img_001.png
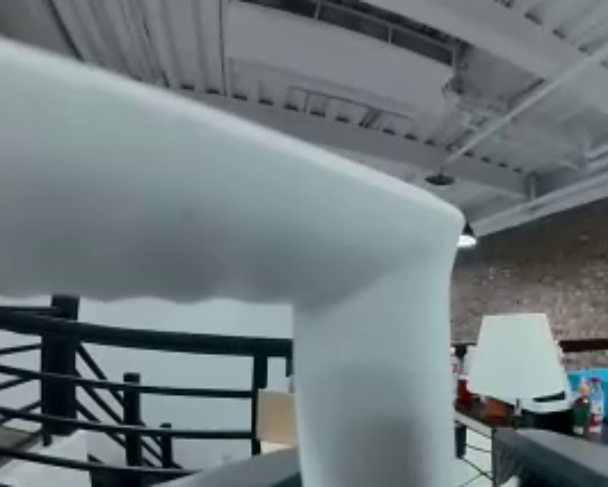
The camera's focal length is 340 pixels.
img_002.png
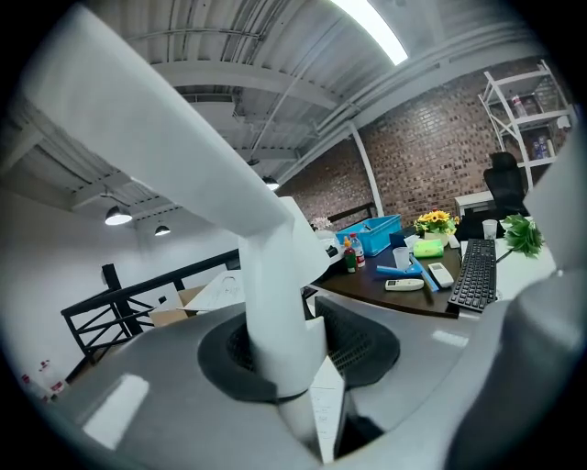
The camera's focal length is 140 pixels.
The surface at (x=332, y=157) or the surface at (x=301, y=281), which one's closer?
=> The surface at (x=301, y=281) is closer to the camera.
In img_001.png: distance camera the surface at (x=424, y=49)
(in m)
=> 1.96m, roughly.
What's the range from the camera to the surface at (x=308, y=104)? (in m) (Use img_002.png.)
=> That's 1.93m.
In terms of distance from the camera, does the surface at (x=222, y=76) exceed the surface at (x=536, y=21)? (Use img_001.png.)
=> Yes
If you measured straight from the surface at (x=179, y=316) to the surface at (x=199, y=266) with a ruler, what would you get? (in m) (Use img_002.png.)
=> Straight line: 0.65m.
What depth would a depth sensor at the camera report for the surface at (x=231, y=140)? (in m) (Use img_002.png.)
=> The surface at (x=231, y=140) sits about 2.40m away.
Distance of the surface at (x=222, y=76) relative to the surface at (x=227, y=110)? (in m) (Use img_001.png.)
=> That's roughly 0.34m.
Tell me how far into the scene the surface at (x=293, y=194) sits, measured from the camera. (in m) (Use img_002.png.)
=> Looks like 4.37m.
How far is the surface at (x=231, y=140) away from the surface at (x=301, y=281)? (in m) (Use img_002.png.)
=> ~3.16m
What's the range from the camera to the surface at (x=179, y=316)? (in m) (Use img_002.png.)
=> 0.39m or so.
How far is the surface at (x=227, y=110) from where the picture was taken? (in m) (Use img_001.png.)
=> About 3.30m from the camera.
